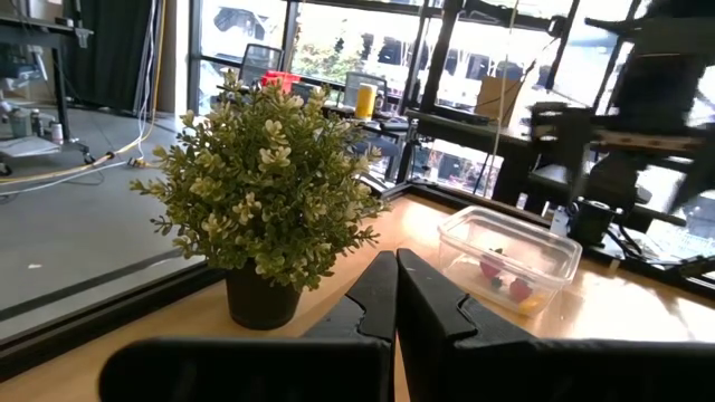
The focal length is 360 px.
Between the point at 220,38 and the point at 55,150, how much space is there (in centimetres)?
202.0

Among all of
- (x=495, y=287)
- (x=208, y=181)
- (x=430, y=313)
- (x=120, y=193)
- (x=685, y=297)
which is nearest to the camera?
(x=430, y=313)

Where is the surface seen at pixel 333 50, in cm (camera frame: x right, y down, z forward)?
(-26.7, -149.6, 349.3)

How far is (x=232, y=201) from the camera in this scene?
0.791 feet

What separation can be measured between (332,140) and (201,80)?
4617 mm

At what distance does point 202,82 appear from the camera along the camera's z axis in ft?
13.934

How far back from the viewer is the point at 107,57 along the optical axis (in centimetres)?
368.9

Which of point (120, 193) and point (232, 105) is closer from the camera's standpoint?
point (232, 105)

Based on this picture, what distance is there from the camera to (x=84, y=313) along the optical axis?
28.7 centimetres

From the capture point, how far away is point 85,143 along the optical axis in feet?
11.008

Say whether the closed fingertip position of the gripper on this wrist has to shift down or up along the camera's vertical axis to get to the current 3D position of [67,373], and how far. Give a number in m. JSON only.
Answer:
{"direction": "down", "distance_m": 0.100}

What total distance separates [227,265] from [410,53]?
3.419m

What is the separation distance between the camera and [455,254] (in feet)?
1.566

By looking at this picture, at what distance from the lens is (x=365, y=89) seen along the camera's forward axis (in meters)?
2.390

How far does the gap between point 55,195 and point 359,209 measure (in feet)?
10.030

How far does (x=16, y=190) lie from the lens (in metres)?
2.434

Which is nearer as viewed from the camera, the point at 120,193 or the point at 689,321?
the point at 689,321

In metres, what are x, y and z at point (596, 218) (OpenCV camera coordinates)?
(0.436, 0.025, 0.664)

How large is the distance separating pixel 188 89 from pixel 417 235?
177.33 inches

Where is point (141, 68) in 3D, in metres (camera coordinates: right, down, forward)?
(-2.268, -1.409, 3.694)

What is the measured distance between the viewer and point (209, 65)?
4.176 meters

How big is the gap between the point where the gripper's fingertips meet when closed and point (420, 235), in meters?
0.509

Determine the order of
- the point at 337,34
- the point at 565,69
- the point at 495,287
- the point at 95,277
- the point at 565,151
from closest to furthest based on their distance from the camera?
the point at 565,151
the point at 495,287
the point at 565,69
the point at 95,277
the point at 337,34

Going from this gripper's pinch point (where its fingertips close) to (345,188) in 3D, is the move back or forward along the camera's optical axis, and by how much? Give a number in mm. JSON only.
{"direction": "forward", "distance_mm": 166}

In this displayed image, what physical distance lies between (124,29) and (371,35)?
248.7cm

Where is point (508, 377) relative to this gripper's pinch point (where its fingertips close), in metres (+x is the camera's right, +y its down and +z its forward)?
(0.006, 0.000, -0.071)

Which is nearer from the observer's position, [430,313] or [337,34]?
[430,313]
